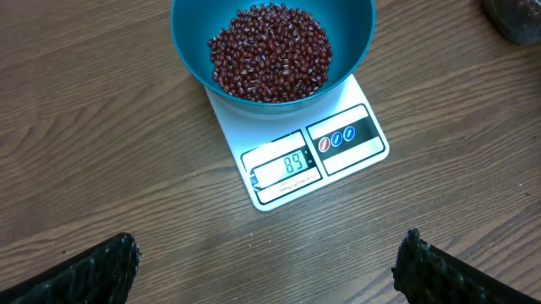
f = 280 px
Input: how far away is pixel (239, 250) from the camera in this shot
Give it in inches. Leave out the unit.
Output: 10.9
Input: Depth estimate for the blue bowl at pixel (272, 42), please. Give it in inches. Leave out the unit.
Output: 10.8
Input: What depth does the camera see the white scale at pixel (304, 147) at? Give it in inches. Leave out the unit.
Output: 11.0
